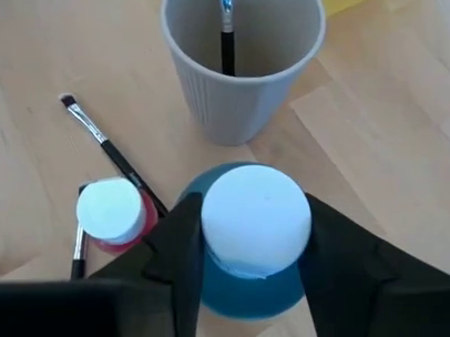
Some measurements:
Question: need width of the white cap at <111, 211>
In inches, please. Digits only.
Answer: 1.1

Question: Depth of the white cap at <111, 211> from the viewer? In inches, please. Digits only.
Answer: 5.8

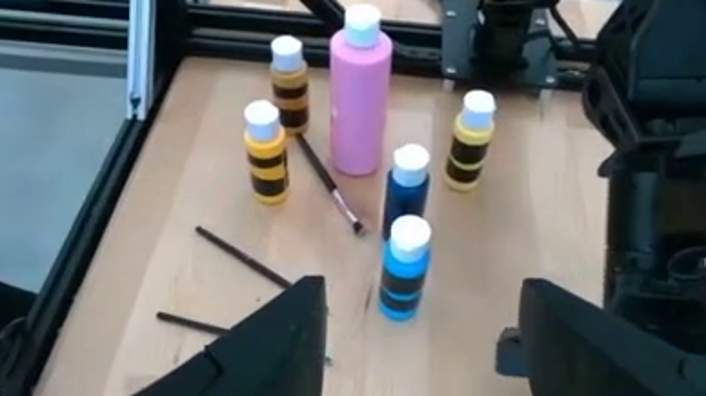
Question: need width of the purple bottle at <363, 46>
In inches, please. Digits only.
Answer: 1.8

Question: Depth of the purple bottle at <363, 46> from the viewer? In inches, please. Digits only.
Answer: 18.1

